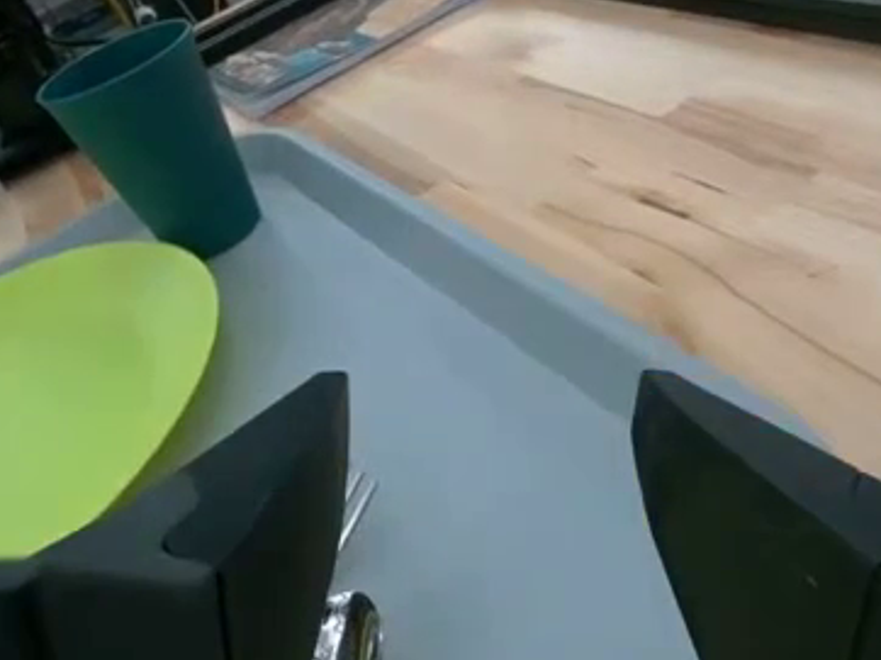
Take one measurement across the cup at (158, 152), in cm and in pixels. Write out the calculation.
Physical span ≈ 12.1 cm
Edges: (105, 47), (210, 256)
Apparent span = sqrt((210 - 105)^2 + (256 - 47)^2) = 234 px
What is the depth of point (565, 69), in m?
0.46
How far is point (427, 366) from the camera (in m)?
0.30
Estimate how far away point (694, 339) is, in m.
0.27
